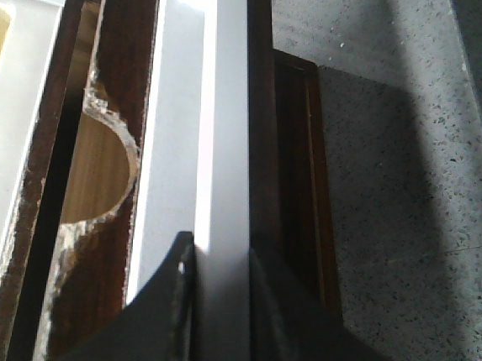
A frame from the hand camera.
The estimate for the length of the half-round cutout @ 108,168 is 3.0 cm.
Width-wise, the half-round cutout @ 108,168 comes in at 1.8 cm.
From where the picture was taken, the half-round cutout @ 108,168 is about 13.2 cm away.
